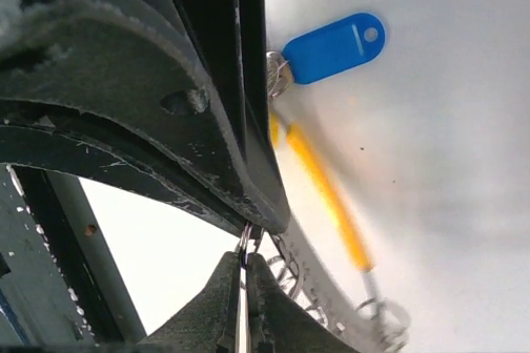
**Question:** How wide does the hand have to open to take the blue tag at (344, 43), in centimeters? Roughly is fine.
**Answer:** 2 centimeters

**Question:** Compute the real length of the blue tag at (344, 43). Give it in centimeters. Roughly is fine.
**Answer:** 4 centimeters

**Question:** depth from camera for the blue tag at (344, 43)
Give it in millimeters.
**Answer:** 204 millimeters

